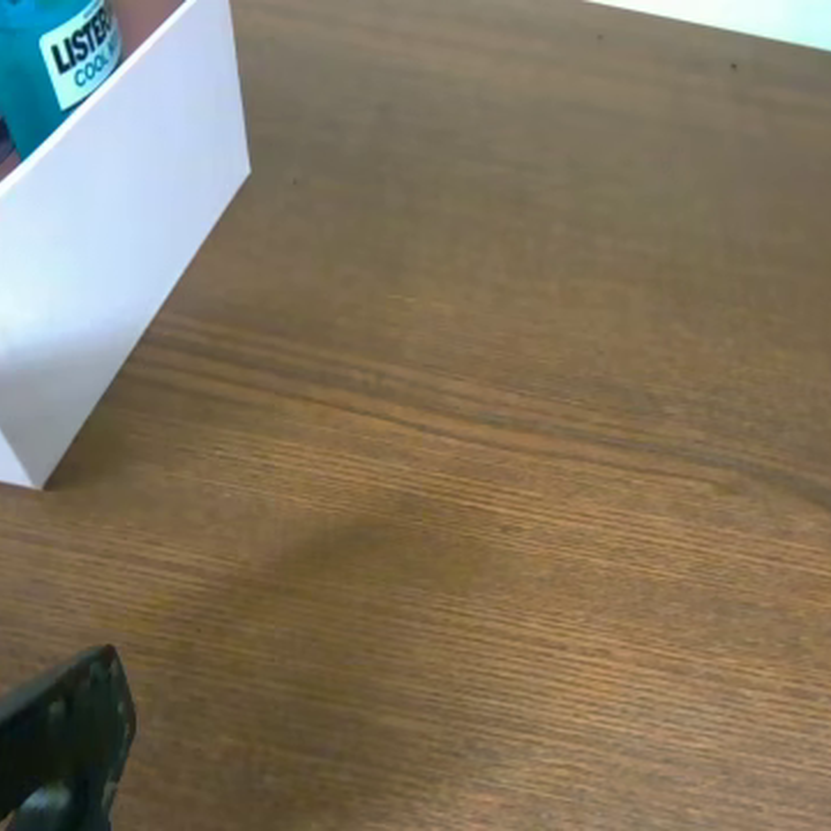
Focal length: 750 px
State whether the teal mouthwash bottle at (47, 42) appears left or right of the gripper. left
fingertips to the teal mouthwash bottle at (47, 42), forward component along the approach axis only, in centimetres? 18.7 centimetres
